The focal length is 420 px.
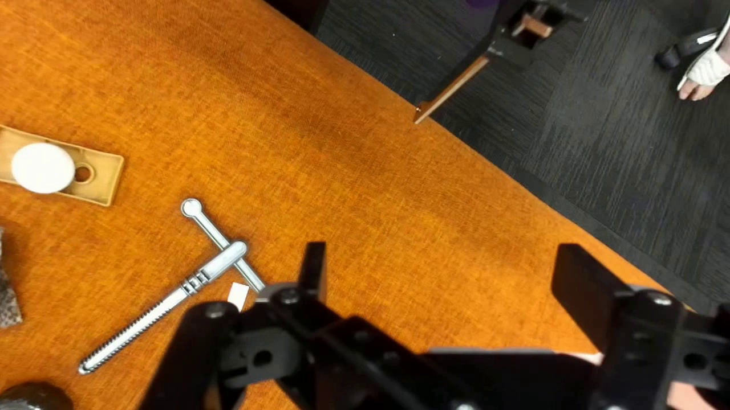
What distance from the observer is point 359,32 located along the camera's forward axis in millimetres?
936

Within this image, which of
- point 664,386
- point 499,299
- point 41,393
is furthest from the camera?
point 499,299

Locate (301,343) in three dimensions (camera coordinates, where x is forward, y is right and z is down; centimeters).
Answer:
(10.0, -1.5, 3.3)

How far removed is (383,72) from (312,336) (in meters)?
0.91

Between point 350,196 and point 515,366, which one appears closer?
point 515,366

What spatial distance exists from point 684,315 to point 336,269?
28.7 cm

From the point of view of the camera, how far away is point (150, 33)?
0.37 meters

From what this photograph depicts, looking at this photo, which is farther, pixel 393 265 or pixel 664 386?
pixel 393 265

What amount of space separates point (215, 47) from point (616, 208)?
1033 mm

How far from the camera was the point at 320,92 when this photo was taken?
0.41 meters

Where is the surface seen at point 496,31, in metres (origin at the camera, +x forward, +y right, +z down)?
(0.188, 0.059, -0.079)

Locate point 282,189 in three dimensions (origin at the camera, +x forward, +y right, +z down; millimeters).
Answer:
(381, -75, -16)

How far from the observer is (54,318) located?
33.7cm

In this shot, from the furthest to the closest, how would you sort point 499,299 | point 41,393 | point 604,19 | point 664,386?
point 604,19
point 499,299
point 41,393
point 664,386

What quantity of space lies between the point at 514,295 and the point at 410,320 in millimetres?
112

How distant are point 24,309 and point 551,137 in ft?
3.39

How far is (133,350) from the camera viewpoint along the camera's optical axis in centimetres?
34.3

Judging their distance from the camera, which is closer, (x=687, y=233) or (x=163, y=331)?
(x=163, y=331)

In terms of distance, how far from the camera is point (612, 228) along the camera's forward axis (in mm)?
1045

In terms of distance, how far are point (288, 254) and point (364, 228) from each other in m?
0.07

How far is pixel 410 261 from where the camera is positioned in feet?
1.29

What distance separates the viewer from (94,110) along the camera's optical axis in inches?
14.08

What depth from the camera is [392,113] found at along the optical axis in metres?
0.43
